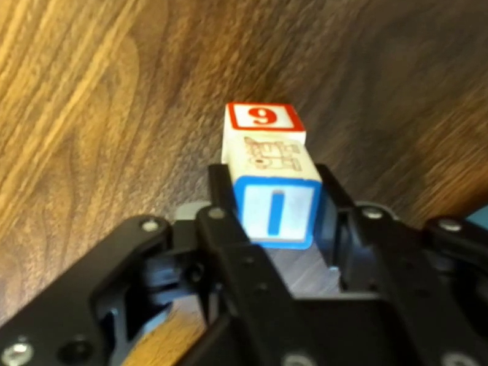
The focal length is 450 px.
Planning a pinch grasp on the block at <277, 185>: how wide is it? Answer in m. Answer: Somewhere near 0.029 meters.
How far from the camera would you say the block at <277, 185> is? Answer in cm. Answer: It's 14.5 centimeters away.
